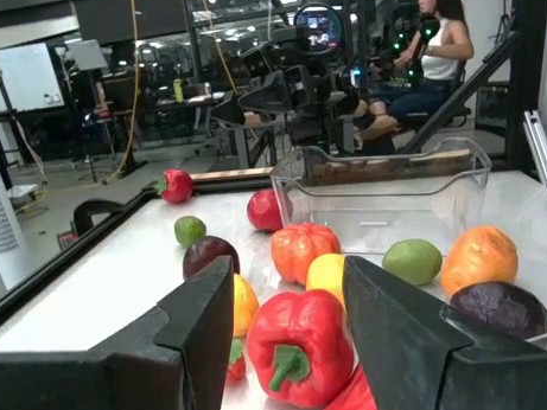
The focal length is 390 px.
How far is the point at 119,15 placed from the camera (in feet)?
14.465

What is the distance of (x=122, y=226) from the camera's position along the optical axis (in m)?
0.683

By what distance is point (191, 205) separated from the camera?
75.5 centimetres

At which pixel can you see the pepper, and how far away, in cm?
[294, 340], 26.8 cm

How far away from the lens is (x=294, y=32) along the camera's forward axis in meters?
0.631

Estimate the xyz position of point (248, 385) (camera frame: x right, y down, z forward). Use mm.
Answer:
(-21, 147, 308)

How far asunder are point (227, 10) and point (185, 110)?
1271 mm

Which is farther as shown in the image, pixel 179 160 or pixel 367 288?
pixel 179 160

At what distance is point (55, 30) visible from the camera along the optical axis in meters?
4.505

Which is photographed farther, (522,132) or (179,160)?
(179,160)

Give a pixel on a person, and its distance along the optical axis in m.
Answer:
(439,51), 2.367 m

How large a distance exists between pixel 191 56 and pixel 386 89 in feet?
9.343

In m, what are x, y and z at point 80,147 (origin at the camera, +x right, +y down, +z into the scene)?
(-2.496, -0.741, 4.799)

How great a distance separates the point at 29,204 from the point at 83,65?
1.695 meters

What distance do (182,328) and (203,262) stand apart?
363 millimetres

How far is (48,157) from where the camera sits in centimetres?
485.7

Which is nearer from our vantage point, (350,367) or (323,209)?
(350,367)

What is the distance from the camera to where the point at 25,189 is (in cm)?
403.0

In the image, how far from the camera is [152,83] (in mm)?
4540
